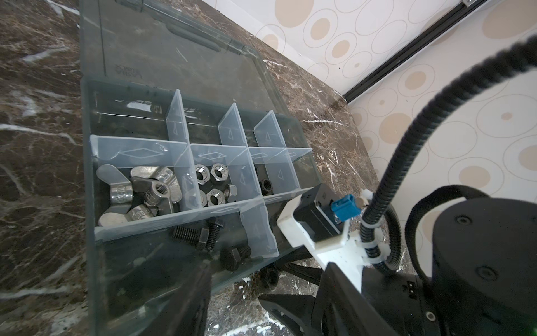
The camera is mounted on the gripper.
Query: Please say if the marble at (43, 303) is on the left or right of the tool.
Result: Left
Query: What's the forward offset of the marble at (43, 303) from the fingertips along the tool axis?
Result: 2.0 cm
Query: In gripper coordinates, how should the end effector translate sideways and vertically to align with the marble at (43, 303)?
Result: Left: 15.8 cm / down: 5.3 cm
